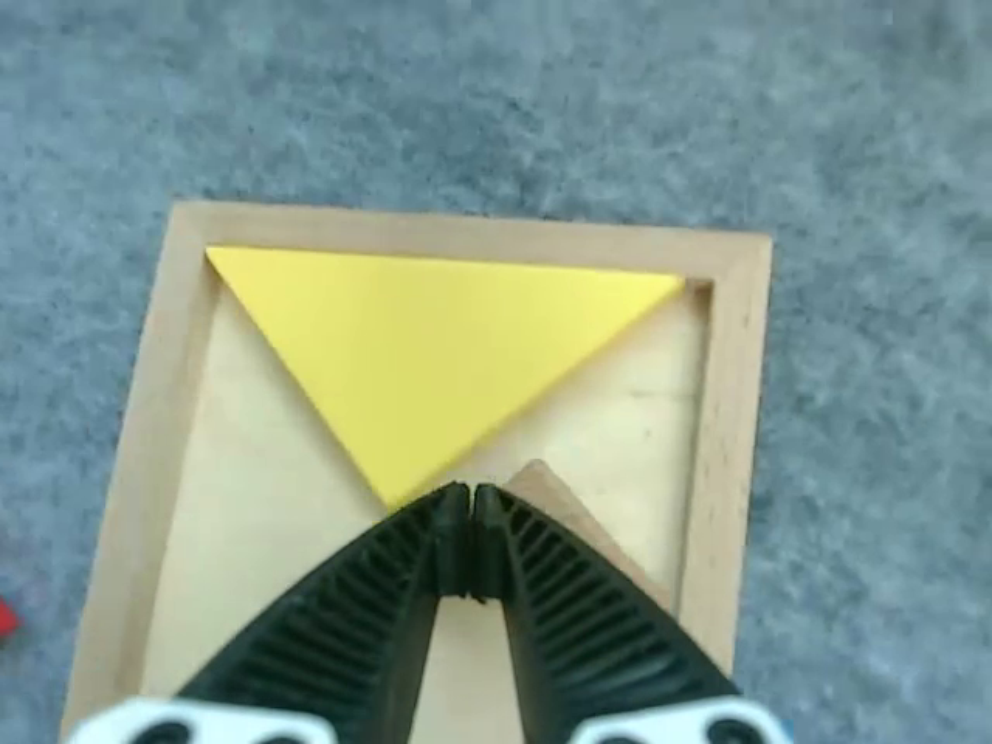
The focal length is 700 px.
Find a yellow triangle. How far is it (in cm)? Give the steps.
Location: (414, 355)
Endpoints: (431, 479), (445, 260)
Apparent size = sqrt((445 - 431)^2 + (479 - 260)^2) = 219 px
True size: about 4.1 cm
Distance from the camera = focal length * true size / apparent size = 700 * 4.1 / 219 = 13.1 cm
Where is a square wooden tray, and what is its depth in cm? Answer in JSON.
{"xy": [236, 492], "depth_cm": 14.0}
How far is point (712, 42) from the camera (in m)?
0.141
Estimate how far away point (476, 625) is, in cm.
12.8
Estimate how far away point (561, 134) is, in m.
0.143
